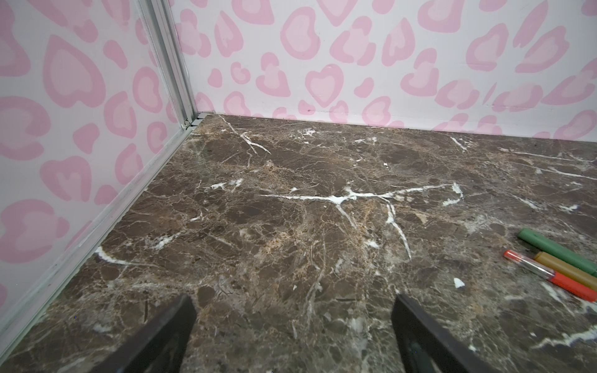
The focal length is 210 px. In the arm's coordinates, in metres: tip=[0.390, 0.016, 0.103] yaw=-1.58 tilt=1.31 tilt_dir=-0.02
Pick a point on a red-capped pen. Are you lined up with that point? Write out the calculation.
Red-capped pen: at (535, 267)
Where the gripper would land, going straight down: (288, 356)
Gap right in the image ≈ 0.243 m
Gap up in the image ≈ 0.065 m
Image right, in the arm's axes = (cos(yaw), sin(yaw)) = (cos(-1.58), sin(-1.58)) = (-0.009, -1.000)
Image up, in the arm's axes = (-sin(yaw), cos(yaw)) = (1.000, -0.009)
Move = gap right × image right + gap up × image up = 0.243 × (-0.009, -1.000) + 0.065 × (1.000, -0.009) = (0.063, -0.244) m
Goal = tip + move = (0.390, 0.016) + (0.063, -0.244) = (0.453, -0.228) m
Distance to move = √(0.063² + (-0.244)²) = 0.252 m
Lined up (within 0.02 m)? 0.252 ≥ 0.02, so no
